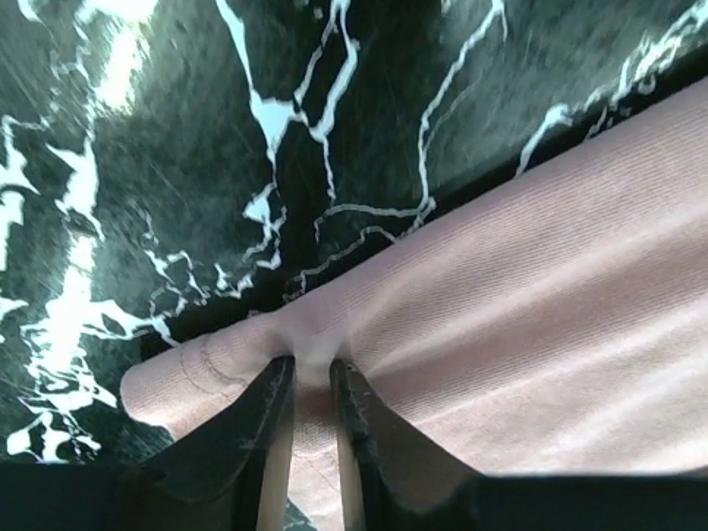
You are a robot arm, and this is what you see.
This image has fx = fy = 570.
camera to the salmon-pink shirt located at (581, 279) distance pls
12.6 cm
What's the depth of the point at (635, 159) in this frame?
10.9 cm
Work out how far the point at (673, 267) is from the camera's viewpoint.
12.3 cm
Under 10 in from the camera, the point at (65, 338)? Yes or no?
Yes
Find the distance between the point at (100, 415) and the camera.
16.3 cm
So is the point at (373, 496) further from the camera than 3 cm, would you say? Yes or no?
Yes
